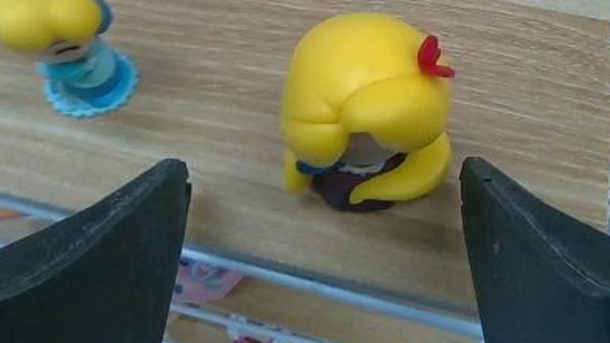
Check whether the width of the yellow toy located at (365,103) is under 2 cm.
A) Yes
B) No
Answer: B) No
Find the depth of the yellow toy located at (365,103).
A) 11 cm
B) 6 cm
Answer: A) 11 cm
